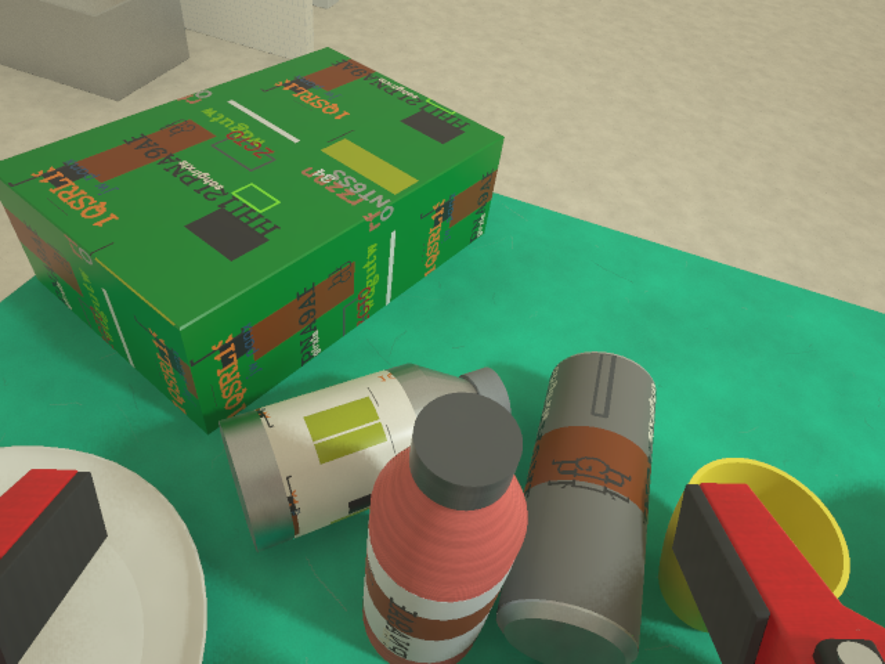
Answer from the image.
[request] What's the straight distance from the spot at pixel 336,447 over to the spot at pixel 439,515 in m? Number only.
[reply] 0.087
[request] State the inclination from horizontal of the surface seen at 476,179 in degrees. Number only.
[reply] 90
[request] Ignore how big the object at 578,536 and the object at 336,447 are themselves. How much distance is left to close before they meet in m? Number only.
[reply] 0.014
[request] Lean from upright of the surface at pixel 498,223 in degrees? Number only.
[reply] 90
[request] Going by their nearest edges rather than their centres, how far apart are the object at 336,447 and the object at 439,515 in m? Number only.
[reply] 0.015
